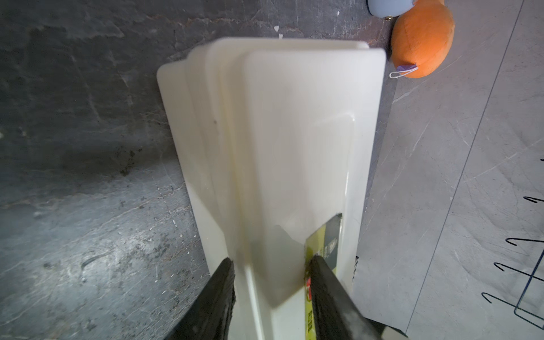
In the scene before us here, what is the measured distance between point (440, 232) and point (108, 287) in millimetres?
694

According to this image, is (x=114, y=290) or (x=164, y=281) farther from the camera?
(x=164, y=281)

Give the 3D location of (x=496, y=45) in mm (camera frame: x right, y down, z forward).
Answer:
(495, -240, 416)

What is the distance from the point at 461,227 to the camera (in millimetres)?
485

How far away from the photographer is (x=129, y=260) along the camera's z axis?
116 mm

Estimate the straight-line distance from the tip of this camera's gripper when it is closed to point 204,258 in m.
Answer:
0.087

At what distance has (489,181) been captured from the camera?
44.4cm

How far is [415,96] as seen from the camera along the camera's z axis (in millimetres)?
517

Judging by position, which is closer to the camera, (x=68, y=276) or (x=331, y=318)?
(x=331, y=318)

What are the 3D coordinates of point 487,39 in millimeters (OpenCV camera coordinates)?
(484, -257, 423)

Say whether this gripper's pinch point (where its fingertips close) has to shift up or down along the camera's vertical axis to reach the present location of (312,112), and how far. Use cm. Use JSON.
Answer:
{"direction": "up", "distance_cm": 6.7}

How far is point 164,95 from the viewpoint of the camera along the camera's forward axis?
0.102m

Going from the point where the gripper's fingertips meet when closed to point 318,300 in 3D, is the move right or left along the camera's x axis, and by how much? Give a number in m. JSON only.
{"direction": "right", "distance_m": 0.020}

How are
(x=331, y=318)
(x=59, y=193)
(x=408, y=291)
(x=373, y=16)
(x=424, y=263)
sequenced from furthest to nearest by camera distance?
1. (x=408, y=291)
2. (x=424, y=263)
3. (x=373, y=16)
4. (x=59, y=193)
5. (x=331, y=318)

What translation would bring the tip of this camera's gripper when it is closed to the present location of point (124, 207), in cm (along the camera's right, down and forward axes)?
(-8.3, -2.7, 1.2)

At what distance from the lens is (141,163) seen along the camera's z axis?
10.8 cm

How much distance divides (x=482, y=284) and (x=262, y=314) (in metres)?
0.682

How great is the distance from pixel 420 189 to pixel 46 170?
27.09 inches

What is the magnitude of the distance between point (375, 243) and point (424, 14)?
1.903ft

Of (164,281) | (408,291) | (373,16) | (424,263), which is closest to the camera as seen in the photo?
(164,281)

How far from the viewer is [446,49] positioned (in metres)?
0.338

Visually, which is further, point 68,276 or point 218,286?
point 68,276

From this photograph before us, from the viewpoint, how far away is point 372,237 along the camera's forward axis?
2.075 ft

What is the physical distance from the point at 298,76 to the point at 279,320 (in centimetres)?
10.0

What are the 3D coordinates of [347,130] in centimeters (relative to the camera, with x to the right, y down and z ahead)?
(3.5, -1.4, 8.6)

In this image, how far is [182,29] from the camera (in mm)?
108

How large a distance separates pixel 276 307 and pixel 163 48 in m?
0.135
